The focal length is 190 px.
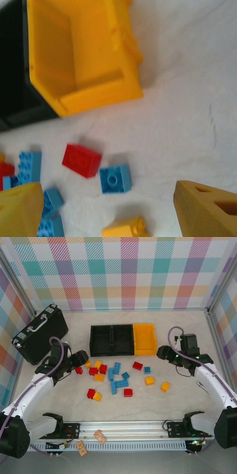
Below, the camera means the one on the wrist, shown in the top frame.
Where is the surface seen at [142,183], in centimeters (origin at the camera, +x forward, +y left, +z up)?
(23.6, -2.9, -7.9)

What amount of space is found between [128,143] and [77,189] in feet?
0.34

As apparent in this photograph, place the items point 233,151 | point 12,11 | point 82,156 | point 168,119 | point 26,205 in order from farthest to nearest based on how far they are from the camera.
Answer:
1. point 12,11
2. point 82,156
3. point 168,119
4. point 233,151
5. point 26,205

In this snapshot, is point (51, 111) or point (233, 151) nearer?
point (233, 151)

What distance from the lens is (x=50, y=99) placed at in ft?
0.80

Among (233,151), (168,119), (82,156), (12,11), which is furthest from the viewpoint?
(12,11)

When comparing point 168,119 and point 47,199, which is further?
point 47,199

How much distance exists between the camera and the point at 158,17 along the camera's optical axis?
248 mm

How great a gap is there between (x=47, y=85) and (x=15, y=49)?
0.18 meters

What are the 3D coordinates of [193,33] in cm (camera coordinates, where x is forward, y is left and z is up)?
(22.7, -8.5, 9.7)

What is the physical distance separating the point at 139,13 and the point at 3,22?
21.9 centimetres

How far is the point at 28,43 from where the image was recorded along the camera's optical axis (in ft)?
0.79

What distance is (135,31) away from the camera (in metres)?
0.26

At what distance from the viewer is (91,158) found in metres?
0.25

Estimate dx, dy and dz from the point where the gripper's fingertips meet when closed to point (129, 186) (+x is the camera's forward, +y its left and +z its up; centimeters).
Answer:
(14.0, -1.8, -4.6)

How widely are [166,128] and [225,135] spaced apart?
2.35 inches

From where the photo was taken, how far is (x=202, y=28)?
22.3 cm

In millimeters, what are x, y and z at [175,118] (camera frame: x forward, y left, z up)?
(226, -65, 0)

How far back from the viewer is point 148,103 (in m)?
0.24

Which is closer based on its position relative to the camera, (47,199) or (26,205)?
(26,205)

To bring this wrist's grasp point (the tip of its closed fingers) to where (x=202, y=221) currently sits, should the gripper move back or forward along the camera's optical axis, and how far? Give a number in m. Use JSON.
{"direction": "back", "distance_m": 0.022}

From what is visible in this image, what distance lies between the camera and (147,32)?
0.25 meters

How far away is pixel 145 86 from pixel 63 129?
14.3 centimetres

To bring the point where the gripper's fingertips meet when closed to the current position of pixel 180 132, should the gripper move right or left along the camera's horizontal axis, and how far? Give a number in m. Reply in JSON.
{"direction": "right", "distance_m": 0.074}

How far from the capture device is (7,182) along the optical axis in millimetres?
304

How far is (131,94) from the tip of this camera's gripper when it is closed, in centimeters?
14.4

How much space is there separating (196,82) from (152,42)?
0.251 feet
